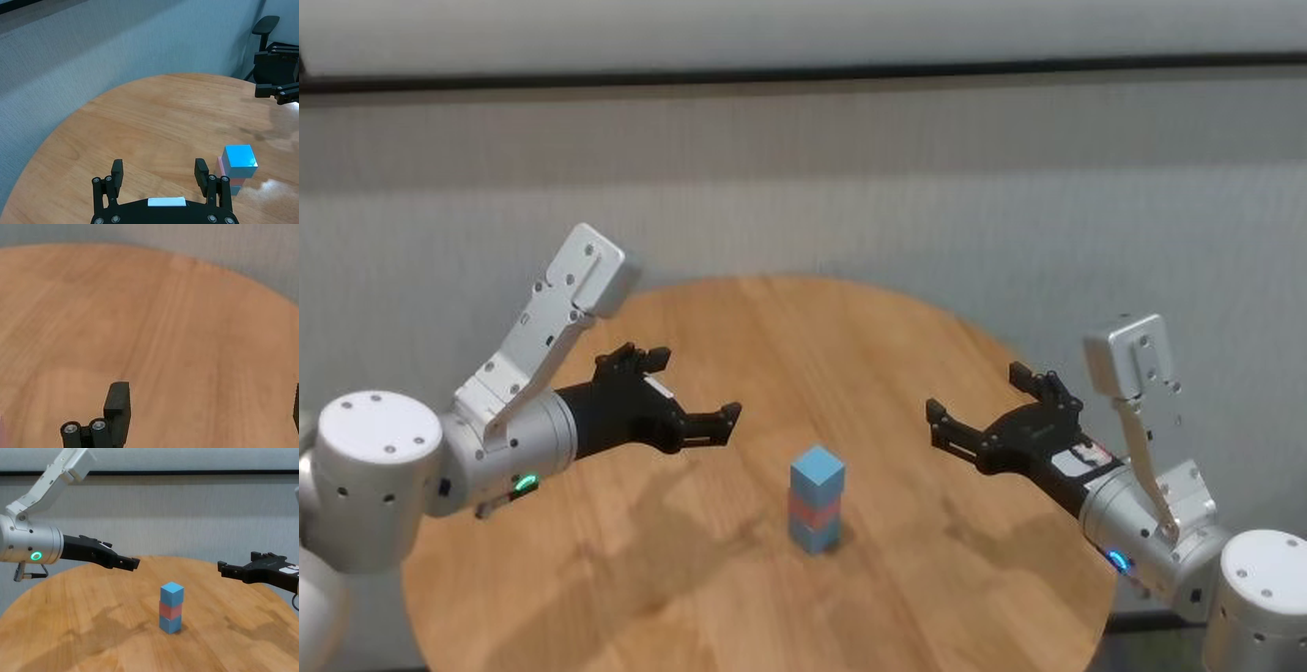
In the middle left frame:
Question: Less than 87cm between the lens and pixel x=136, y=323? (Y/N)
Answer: Y.

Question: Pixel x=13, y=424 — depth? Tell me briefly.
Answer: About 32.5cm from the camera.

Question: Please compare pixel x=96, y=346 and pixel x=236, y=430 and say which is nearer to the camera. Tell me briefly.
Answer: Going with pixel x=236, y=430.

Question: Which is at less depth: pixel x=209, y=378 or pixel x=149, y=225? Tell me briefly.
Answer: Looks like pixel x=209, y=378.

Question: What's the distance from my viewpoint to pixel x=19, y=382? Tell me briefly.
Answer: 35.9cm or so.

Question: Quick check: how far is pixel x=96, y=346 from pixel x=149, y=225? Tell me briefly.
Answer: I get 22.0cm.

